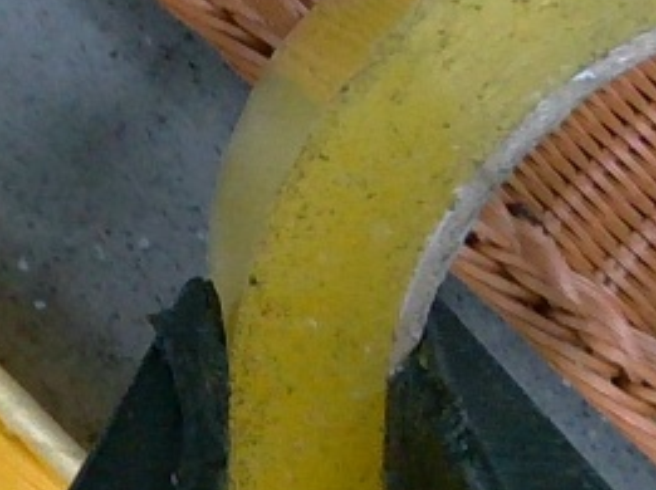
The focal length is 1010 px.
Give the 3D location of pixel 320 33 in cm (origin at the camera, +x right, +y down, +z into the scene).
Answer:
(-0.1, -2.2, 10.5)

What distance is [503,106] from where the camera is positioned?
0.087 meters

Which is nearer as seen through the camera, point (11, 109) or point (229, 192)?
point (229, 192)

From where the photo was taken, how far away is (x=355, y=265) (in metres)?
0.088

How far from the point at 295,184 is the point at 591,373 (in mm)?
176

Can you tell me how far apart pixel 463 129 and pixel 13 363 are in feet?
0.789

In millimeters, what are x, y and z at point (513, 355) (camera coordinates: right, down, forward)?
(54, 32, 313)

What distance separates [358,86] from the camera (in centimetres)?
8.4

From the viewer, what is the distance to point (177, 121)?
1.026 ft

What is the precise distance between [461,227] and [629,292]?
0.741 feet

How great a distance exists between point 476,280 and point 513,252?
1.1 cm

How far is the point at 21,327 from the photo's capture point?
299 mm

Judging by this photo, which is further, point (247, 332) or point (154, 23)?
point (154, 23)

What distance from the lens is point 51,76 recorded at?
31.1 centimetres

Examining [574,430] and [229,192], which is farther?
[574,430]

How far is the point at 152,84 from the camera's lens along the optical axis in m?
0.314

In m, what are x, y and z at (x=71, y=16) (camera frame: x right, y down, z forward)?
(-0.083, -0.074, 0.315)

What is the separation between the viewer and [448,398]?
84mm

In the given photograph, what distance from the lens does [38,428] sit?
232 millimetres

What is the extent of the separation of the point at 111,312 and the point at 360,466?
221mm

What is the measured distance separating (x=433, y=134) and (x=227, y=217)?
26 millimetres
